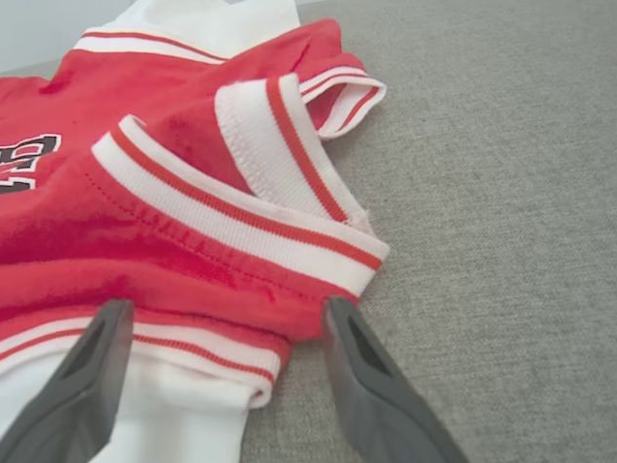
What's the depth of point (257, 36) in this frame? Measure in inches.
11.7 inches
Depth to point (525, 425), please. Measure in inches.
4.6 inches
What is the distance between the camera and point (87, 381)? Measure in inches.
3.1 inches
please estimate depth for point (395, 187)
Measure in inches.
7.2 inches
